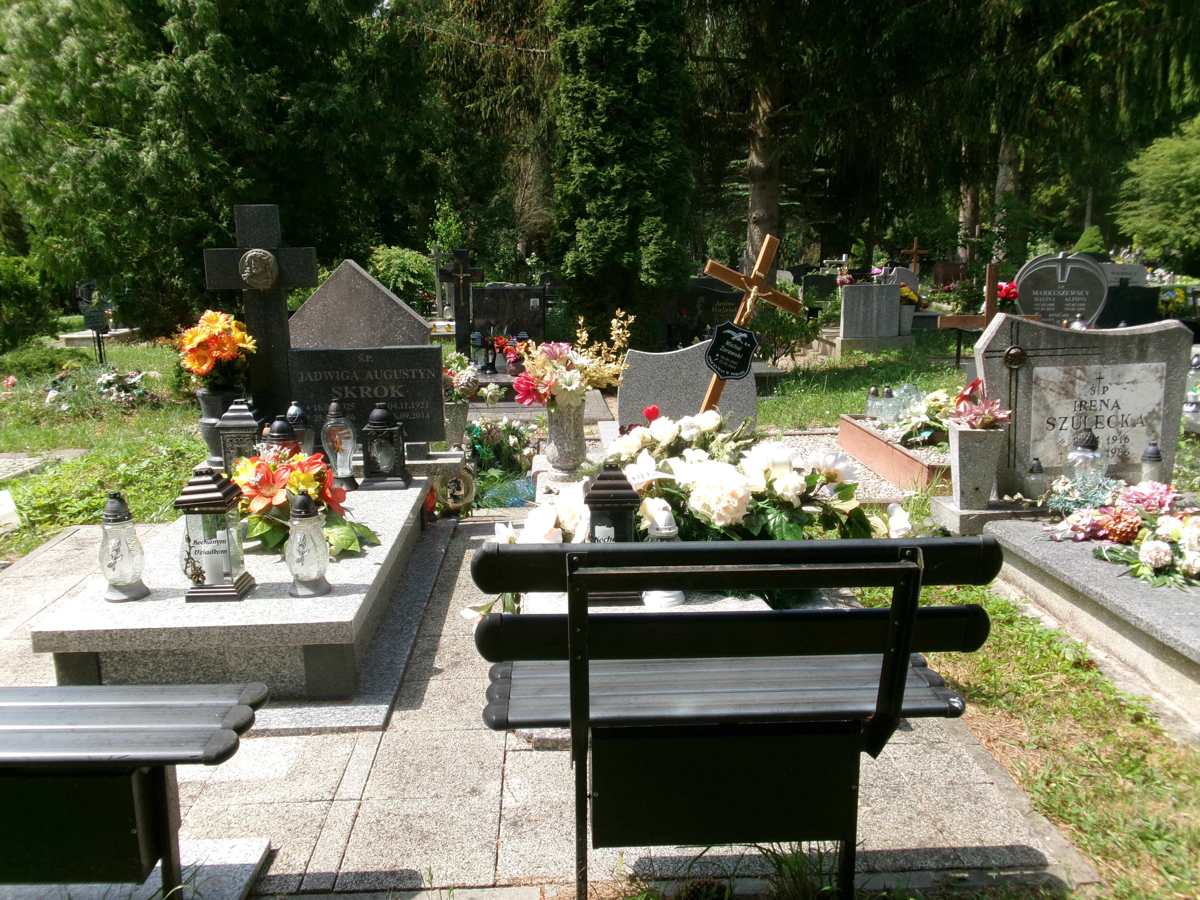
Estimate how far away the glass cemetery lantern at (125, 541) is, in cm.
312.0
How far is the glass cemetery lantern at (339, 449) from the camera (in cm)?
458.4
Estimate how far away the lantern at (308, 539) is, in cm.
315.5
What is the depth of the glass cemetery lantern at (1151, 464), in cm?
429.5
